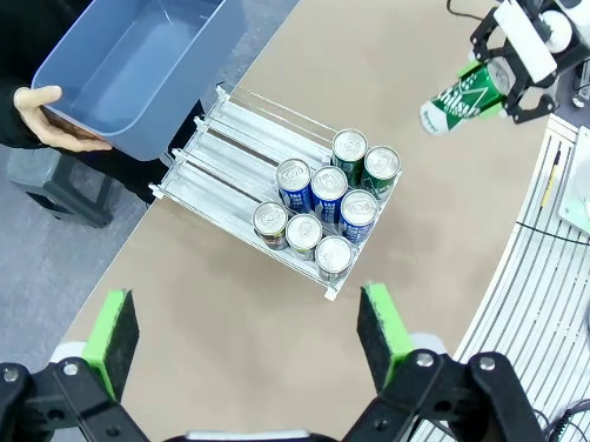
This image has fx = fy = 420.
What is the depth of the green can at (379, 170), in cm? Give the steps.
True size ~ 4.7 cm
Edge pixels: (364, 163), (394, 178)
Apparent size = sqrt((394 - 364)**2 + (178 - 163)**2) = 34 px
Depth = focal length * true size / apparent size = 420 * 4.7 / 34 = 58.1 cm
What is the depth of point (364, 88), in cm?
78.8
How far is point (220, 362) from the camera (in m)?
0.648
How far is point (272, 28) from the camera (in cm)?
205.2
